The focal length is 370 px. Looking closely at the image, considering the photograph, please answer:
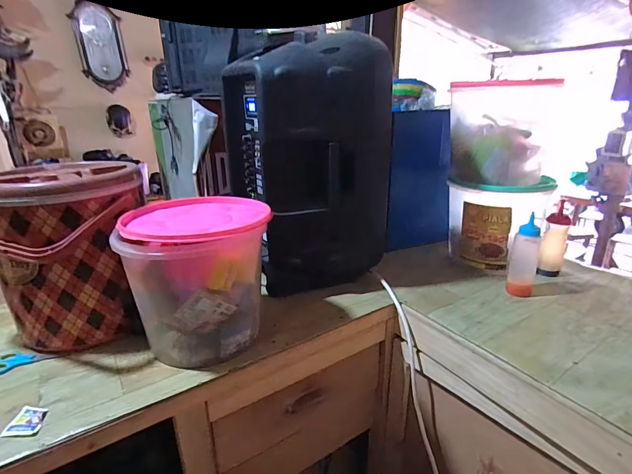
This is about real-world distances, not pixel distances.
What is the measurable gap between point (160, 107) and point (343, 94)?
972mm

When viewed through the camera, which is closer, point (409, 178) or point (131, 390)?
point (131, 390)

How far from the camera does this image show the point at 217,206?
744 millimetres

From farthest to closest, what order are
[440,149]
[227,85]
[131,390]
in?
[440,149]
[227,85]
[131,390]

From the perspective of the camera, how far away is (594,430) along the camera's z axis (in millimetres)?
523

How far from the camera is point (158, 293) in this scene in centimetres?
58.3

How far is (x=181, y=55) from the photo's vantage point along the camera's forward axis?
132.5cm

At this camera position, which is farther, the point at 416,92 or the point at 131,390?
the point at 416,92

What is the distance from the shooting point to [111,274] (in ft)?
2.24

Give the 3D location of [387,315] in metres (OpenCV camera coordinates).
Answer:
(0.158, 0.174, 0.812)

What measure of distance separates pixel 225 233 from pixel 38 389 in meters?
0.40

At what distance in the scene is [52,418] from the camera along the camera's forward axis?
0.54 meters

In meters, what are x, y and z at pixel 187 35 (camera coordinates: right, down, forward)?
(-0.454, -0.711, 1.291)

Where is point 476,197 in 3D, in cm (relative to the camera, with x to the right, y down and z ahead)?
(40.2, -9.8, 92.0)

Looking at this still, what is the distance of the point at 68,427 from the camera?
52.0 centimetres

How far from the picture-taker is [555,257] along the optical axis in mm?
905

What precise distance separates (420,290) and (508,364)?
27.0cm

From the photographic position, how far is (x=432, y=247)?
1.06 meters

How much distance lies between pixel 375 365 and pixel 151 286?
541 mm

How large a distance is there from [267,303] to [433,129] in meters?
0.65

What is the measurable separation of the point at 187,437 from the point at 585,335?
0.74 metres

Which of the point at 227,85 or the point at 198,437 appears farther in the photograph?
the point at 227,85

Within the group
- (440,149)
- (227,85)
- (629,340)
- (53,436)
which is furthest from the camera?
(440,149)
